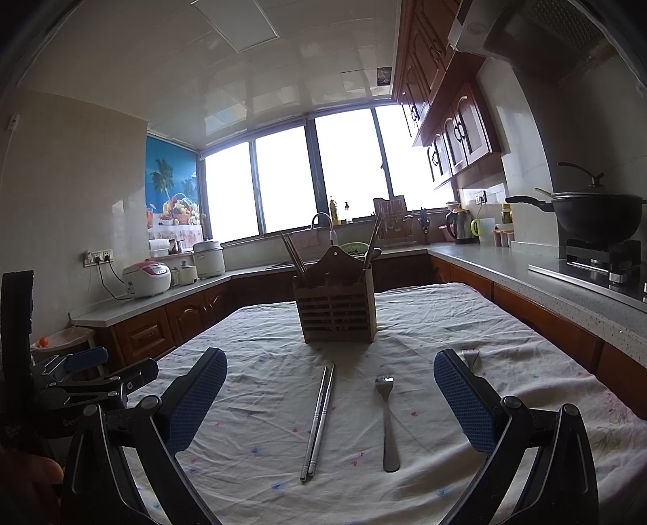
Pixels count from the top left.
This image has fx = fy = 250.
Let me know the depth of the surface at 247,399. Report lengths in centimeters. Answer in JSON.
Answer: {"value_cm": 31.1}
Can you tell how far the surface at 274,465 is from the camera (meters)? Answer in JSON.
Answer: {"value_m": 0.187}
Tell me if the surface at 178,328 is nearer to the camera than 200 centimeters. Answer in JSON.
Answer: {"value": true}
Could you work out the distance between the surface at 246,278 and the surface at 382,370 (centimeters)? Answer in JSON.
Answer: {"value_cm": 158.5}
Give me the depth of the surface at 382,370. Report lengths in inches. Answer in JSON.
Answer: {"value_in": 13.8}
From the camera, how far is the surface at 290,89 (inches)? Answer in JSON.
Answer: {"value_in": 65.4}
